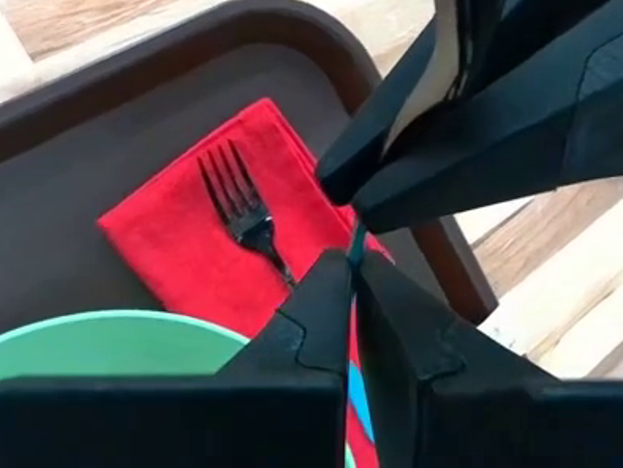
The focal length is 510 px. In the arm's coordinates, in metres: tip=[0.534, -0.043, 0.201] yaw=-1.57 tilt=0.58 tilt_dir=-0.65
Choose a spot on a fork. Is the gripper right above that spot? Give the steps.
Fork: pixel (241, 209)
Going straight down, the gripper lands at: (206, 256)
Gap right in the image ≈ 0.018 m
Gap up in the image ≈ 0.025 m
Image right, in the arm's axes = (cos(yaw), sin(yaw)) = (cos(-1.57), sin(-1.57)) = (0.001, -1.000)
Image up, in the arm's axes = (-sin(yaw), cos(yaw)) = (1.000, 0.001)
Move = gap right × image right + gap up × image up = 0.018 × (0.001, -1.000) + 0.025 × (1.000, 0.001) = (0.025, -0.018) m
Target = tip + move = (0.534, -0.043) + (0.025, -0.018) = (0.559, -0.061) m
Length of the move = √(0.025² + (-0.018)²) = 0.031 m
Lined up (within 0.02 m)? 0.031 ≥ 0.02, so no
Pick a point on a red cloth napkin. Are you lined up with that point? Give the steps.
Red cloth napkin: pixel (214, 280)
Going straight down, the gripper lands at: (206, 256)
Gap right in the image ≈ 0.004 m
Gap up in the image ≈ -0.014 m
Image right, in the arm's axes = (cos(yaw), sin(yaw)) = (cos(-1.57), sin(-1.57)) = (0.001, -1.000)
Image up, in the arm's axes = (-sin(yaw), cos(yaw)) = (1.000, 0.001)
Move = gap right × image right + gap up × image up = 0.004 × (0.001, -1.000) + (-0.014) × (1.000, 0.001) = (-0.014, -0.004) m
Target = tip + move = (0.534, -0.043) + (-0.014, -0.004) = (0.520, -0.047) m
Length of the move = √((-0.014)² + (-0.004)²) = 0.015 m
Lined up (within 0.02 m)? 0.015 < 0.02, so yes
